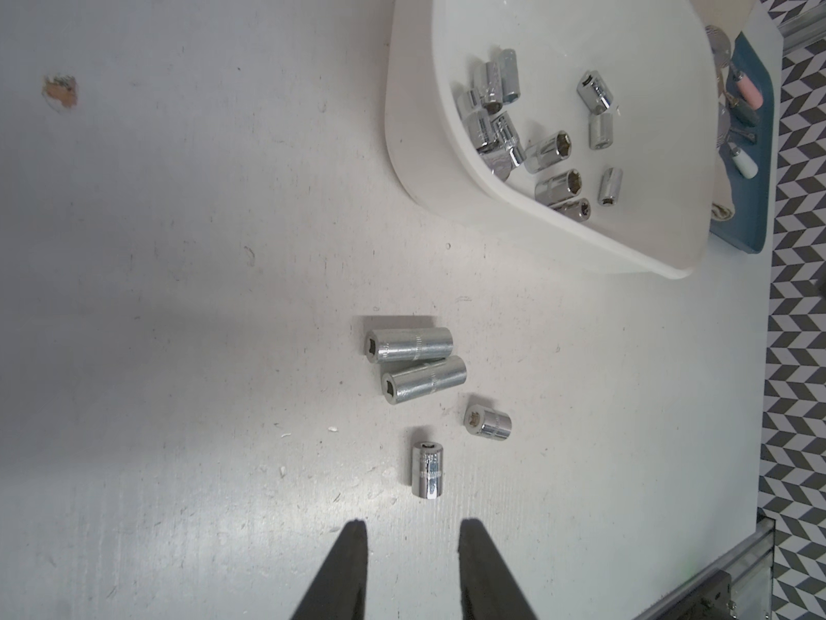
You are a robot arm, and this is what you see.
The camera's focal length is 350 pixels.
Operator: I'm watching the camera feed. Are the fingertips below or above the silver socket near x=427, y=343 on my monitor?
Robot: below
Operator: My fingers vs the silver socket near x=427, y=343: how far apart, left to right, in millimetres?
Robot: right 21
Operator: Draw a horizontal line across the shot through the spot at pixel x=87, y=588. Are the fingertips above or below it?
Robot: above
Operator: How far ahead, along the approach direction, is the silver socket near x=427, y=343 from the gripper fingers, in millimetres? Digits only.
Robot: 102
